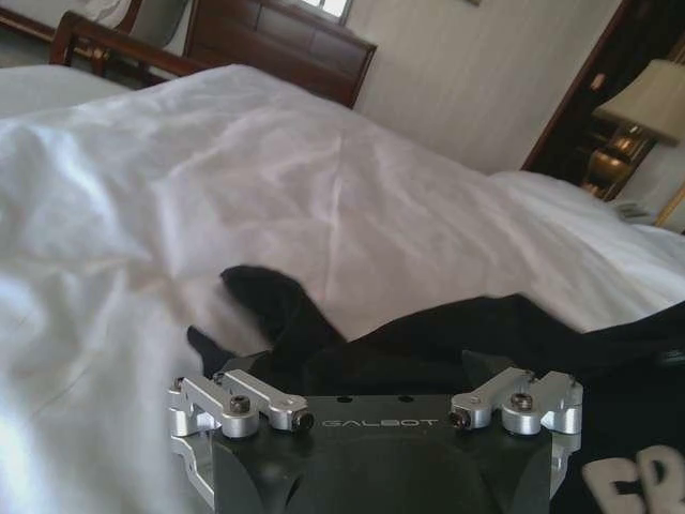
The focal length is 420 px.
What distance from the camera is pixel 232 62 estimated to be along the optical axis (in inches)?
107.04

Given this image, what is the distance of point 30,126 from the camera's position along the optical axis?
1.490 feet

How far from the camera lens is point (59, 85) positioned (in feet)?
3.723

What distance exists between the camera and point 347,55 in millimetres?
2716

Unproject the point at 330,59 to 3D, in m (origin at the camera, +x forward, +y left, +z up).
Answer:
(2.725, 0.085, 1.319)

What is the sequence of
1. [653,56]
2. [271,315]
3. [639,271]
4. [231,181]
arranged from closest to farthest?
[271,315], [231,181], [639,271], [653,56]

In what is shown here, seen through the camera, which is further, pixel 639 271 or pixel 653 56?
pixel 653 56

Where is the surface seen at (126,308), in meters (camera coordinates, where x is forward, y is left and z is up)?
(0.286, 0.148, -0.032)

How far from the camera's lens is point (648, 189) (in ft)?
7.382

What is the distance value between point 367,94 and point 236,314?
3.249m

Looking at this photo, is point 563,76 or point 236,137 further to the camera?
point 563,76

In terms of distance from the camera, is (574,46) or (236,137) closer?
(236,137)

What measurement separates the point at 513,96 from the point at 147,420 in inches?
144.74

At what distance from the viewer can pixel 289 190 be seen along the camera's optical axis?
0.588 meters

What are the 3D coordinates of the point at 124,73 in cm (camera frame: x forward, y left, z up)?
(297.4, 155.3, 134.5)

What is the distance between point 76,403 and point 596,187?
263.5cm

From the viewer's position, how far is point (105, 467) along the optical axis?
0.630ft

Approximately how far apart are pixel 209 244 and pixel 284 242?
3.20 inches

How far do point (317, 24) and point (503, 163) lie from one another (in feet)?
6.209

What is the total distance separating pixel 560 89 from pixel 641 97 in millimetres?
1363

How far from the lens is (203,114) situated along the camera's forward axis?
0.783 metres

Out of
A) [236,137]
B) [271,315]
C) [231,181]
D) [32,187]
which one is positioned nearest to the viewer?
[271,315]

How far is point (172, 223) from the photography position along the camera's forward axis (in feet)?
1.333
